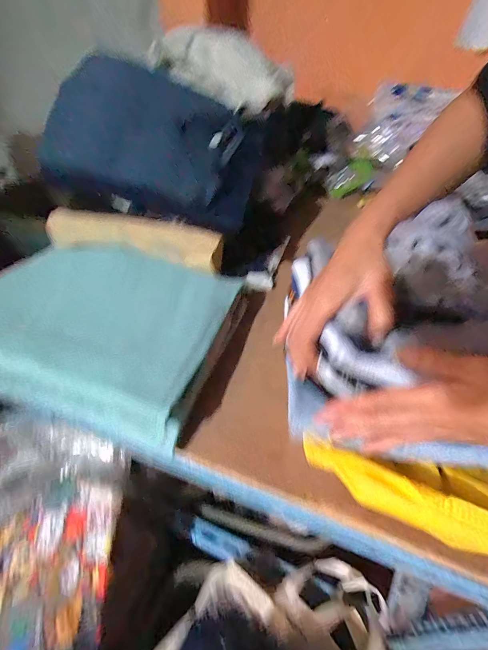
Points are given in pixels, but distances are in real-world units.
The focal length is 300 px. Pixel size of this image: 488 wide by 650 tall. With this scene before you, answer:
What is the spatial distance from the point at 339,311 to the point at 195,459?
22.0 cm

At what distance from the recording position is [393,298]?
0.845 feet

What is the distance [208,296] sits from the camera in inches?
17.43

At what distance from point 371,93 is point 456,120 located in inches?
35.74

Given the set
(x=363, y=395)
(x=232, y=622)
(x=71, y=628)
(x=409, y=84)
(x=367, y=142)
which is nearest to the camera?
(x=363, y=395)

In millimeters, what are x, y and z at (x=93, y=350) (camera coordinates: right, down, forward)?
(-185, 31, 370)

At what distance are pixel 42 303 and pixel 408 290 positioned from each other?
0.478 meters

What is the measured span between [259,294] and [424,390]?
358 mm

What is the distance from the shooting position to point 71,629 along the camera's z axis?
0.413 meters

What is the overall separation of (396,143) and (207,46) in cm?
64.1

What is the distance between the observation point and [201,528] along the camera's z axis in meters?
0.629

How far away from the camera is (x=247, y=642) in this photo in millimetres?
436

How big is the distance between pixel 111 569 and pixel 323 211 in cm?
96.1

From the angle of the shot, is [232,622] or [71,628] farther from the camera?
[232,622]

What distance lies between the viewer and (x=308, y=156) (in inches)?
32.15

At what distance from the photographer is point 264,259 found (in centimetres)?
59.0

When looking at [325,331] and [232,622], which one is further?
[232,622]

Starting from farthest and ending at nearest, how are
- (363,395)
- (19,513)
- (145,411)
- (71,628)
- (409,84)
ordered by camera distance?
(409,84) → (19,513) → (71,628) → (145,411) → (363,395)

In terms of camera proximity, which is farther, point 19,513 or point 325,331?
point 19,513

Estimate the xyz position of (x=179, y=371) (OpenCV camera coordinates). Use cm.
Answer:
(-7.4, 5.4, 34.6)

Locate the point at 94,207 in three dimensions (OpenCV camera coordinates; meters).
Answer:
(-0.368, -0.288, 0.736)

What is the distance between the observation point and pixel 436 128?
0.328m

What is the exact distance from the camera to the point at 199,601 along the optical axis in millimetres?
493
